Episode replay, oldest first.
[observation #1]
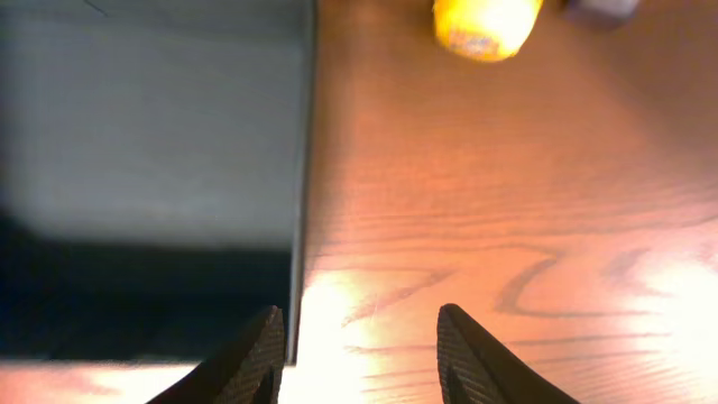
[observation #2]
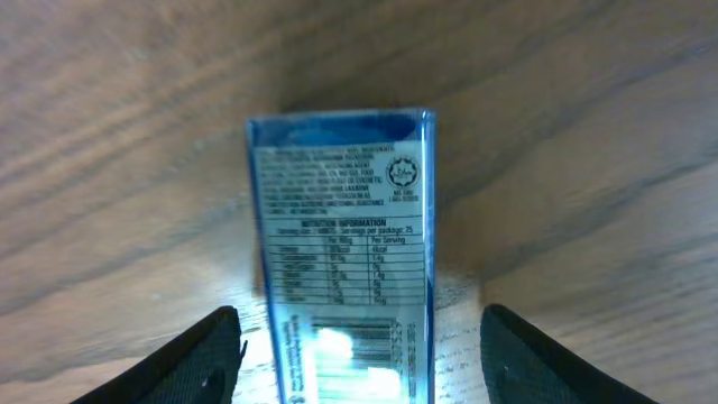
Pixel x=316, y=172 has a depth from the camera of 7.2 cm.
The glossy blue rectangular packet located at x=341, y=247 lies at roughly 7.6 cm from the camera.
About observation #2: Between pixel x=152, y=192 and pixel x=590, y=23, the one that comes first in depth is pixel x=590, y=23.
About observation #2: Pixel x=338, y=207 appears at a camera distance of 7.3 cm.
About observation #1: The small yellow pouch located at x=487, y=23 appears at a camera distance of 20.0 cm.
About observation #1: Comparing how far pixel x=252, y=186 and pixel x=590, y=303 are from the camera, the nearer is pixel x=252, y=186.
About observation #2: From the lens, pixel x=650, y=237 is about 9.1 cm away.
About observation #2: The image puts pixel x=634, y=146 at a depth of 8.7 cm.
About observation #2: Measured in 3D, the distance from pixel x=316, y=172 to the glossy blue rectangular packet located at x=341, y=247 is 1.6 cm.
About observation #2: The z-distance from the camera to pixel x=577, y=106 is 8.6 cm.
